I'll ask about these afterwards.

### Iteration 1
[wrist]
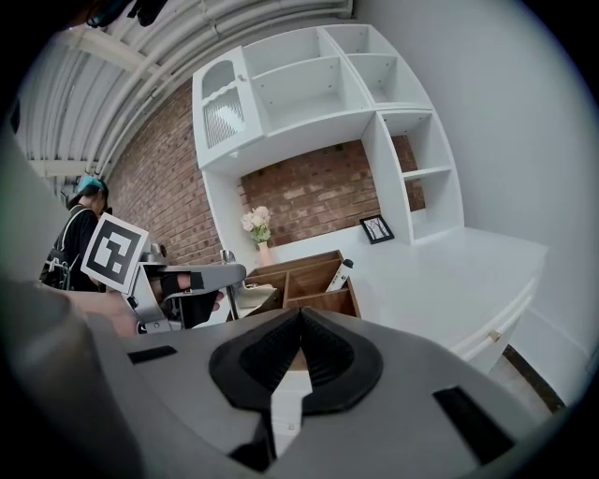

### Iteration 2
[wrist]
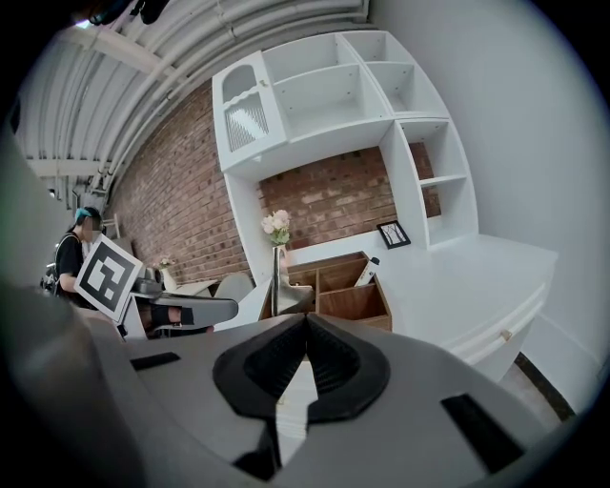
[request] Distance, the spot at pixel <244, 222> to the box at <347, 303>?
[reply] 0.538 meters
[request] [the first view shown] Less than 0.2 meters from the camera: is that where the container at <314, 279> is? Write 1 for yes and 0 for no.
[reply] 0
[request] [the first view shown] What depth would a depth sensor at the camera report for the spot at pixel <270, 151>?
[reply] 0.540 meters
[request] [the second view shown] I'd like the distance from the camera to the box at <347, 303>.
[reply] 0.215 meters
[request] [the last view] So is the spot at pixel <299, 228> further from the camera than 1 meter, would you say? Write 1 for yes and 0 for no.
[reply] 0
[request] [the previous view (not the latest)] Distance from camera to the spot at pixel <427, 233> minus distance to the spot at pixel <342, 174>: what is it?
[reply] -0.241 meters
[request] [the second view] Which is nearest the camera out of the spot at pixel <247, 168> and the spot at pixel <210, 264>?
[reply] the spot at pixel <247, 168>
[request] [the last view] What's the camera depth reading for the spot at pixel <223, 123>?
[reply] 0.475 meters
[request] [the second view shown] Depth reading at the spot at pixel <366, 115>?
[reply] 0.543 meters
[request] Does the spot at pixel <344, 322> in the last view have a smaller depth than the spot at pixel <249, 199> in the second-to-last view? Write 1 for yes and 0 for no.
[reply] 1
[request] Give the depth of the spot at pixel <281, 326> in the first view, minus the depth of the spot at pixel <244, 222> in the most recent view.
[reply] -0.514 meters
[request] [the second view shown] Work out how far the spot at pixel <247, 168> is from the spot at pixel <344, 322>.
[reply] 0.669 meters
